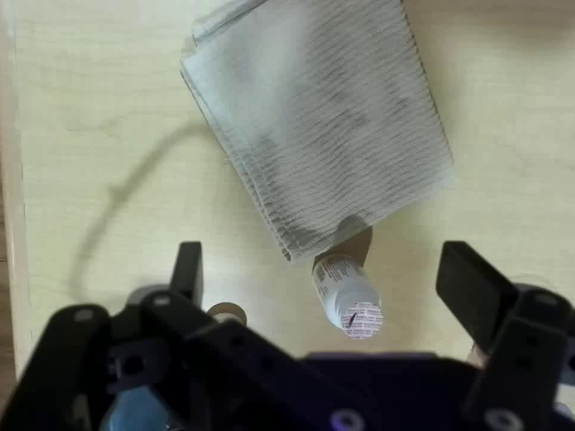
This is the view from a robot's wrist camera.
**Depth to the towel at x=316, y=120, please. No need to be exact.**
0.38 m

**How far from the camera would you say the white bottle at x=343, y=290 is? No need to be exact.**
0.38 m

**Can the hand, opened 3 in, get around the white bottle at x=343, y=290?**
yes

